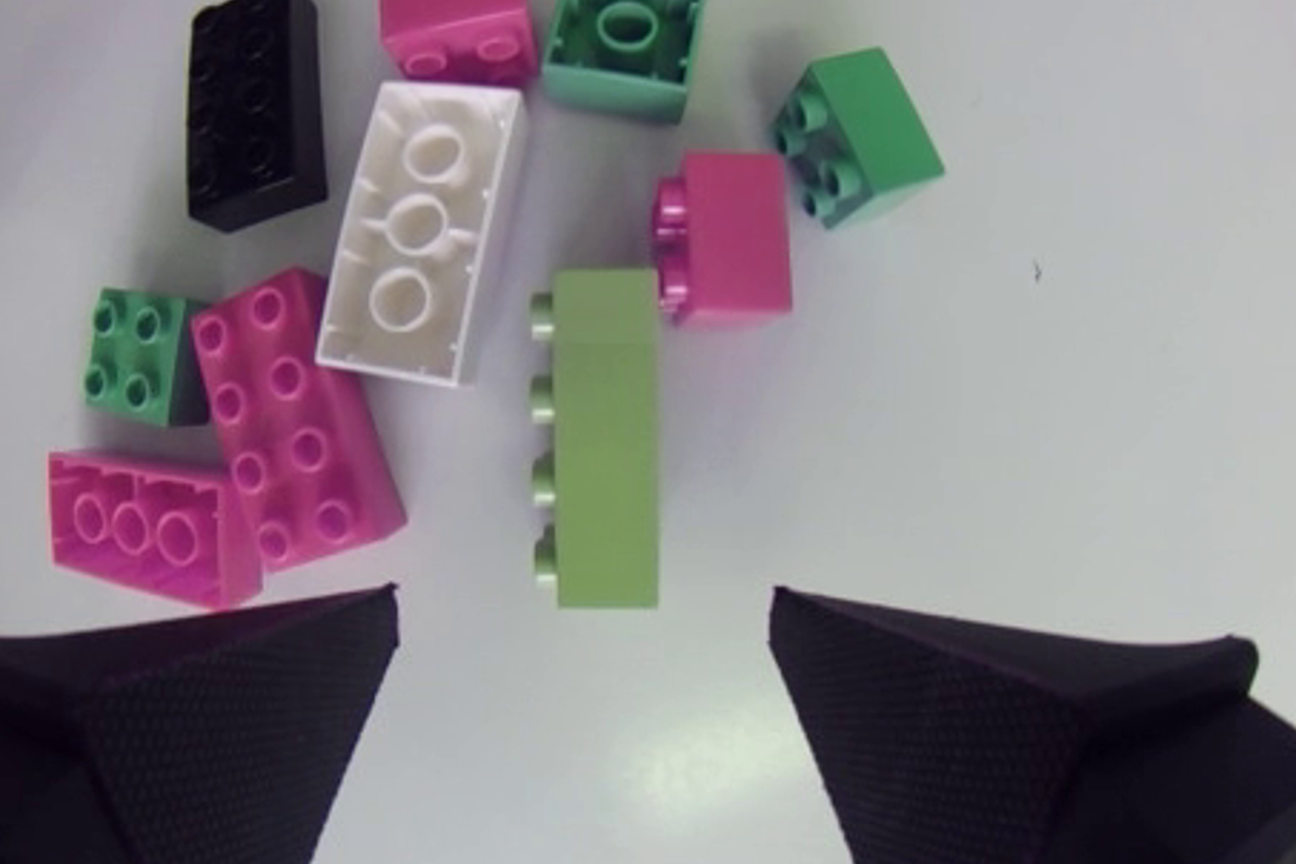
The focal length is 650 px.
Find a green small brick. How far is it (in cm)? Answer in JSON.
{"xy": [144, 384], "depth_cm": 12.6}
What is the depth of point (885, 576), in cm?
14.8
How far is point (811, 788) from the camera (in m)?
0.152
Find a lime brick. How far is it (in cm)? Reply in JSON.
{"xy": [596, 316], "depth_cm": 11.5}
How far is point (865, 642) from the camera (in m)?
0.082
